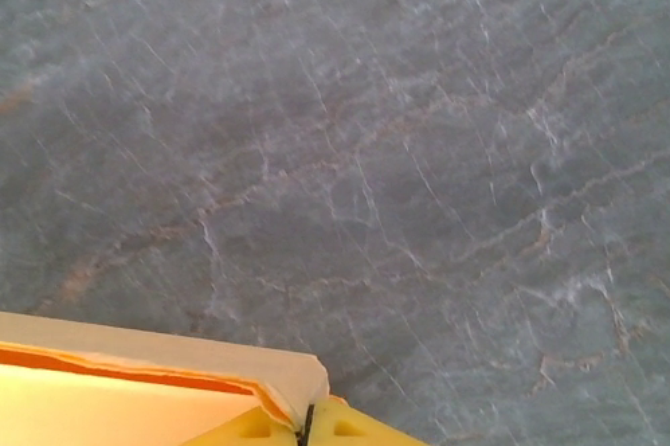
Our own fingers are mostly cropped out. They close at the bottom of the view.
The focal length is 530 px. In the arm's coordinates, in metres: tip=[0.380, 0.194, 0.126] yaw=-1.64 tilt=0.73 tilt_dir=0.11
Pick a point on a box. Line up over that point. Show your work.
Box: pixel (32, 439)
Where the gripper would land: (352, 398)
Error right in the picture ~ -0.061 m
Error up in the picture ~ -0.004 m
Picture right, in the arm's axes = (cos(yaw), sin(yaw)) = (cos(-1.64), sin(-1.64)) = (-0.069, -0.998)
Picture up, in the arm's axes = (-sin(yaw), cos(yaw)) = (0.998, -0.069)
Move = error right * picture right + error up * picture up = -0.061 * (-0.069, -0.998) + (-0.004) * (0.998, -0.069) = (0.000, 0.061) m
New position = tip + move = (0.380, 0.194) + (0.000, 0.061) = (0.380, 0.255) m
Length of the move = sqrt(0.000**2 + 0.061**2) = 0.061 m
Already lined up (within 0.02 m)? 0.061 >= 0.02, so no
